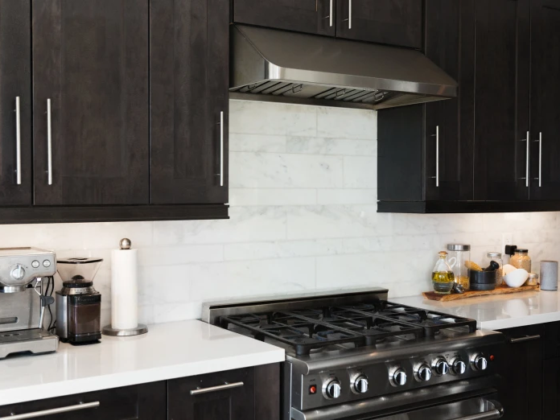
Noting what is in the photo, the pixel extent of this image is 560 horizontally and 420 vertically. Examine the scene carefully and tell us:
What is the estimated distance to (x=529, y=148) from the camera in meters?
3.55

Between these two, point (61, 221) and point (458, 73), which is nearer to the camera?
point (61, 221)

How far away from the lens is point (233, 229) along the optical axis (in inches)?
121

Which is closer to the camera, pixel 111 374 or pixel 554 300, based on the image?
pixel 111 374

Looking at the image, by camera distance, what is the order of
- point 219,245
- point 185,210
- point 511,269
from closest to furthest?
point 185,210
point 219,245
point 511,269

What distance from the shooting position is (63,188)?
7.52 ft

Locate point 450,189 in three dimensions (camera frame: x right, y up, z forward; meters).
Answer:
(0.83, 0.10, 3.30)

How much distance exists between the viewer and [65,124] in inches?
90.3

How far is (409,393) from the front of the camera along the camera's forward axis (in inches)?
102

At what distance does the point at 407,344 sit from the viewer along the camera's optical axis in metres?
2.61

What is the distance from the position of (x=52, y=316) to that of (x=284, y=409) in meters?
0.98

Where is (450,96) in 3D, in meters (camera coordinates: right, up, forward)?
(0.75, 0.50, 2.99)

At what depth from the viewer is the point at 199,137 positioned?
2.57m

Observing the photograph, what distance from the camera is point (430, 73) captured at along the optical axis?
298 cm

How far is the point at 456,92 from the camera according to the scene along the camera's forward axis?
3.01 m

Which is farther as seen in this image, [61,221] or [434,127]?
[434,127]

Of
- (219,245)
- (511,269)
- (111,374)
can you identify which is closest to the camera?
(111,374)

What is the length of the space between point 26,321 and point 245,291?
1.04 metres

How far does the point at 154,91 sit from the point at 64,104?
1.08ft

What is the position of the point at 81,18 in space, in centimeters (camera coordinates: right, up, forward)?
(-67, 65, 232)

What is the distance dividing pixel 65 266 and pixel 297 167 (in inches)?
46.8

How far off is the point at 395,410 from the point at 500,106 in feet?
5.61

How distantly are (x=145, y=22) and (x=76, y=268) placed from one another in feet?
3.08
